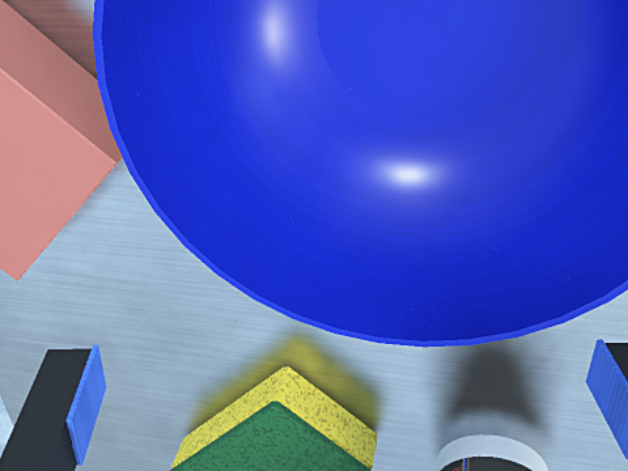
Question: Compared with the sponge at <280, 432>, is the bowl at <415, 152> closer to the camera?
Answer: yes

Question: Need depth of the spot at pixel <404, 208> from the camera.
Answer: 30.1 centimetres

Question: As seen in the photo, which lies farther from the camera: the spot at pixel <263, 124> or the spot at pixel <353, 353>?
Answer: the spot at pixel <353, 353>

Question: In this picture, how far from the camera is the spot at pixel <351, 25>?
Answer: 28.0 centimetres

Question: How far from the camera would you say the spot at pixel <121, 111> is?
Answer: 24.1 centimetres

